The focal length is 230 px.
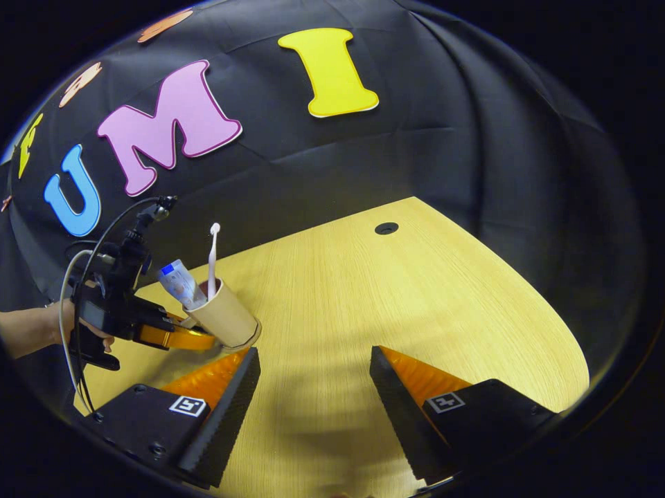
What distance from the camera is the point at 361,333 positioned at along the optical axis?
0.905ft

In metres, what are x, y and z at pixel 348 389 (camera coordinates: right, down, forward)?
(0.024, 0.179, 0.206)

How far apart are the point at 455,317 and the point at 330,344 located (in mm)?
171

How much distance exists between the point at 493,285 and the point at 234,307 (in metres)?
0.385

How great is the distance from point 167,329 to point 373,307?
289mm

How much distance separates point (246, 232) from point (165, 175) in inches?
11.67

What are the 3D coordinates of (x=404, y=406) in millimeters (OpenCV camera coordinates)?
(38, 83, 76)

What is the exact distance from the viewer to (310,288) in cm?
39.3

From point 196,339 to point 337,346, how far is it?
200mm

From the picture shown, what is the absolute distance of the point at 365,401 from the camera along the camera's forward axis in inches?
7.30

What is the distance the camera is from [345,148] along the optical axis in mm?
483

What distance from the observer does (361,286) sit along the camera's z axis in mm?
361

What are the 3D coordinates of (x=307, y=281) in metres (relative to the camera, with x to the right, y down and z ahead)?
(-0.046, 0.069, 0.415)

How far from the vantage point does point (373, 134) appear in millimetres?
468

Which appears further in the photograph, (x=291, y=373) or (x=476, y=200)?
(x=476, y=200)

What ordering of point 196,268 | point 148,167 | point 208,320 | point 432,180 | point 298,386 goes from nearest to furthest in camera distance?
point 298,386 < point 208,320 < point 148,167 < point 432,180 < point 196,268

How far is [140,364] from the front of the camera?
0.913ft

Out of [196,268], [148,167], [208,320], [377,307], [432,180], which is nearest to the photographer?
[208,320]

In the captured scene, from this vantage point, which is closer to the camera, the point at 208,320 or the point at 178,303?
the point at 208,320

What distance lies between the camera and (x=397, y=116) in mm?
442

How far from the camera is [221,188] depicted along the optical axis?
487mm

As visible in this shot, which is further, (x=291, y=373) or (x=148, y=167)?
(x=148, y=167)

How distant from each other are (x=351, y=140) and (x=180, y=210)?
1.601 feet
